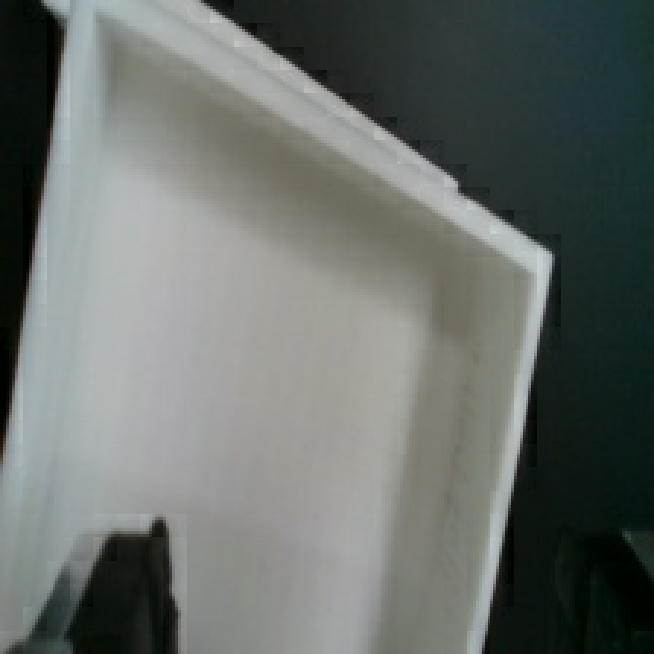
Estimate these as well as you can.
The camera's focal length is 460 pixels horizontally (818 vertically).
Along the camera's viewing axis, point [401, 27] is 0.214 m out.
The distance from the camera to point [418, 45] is 0.216 m.
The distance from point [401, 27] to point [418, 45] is 0.010 m.
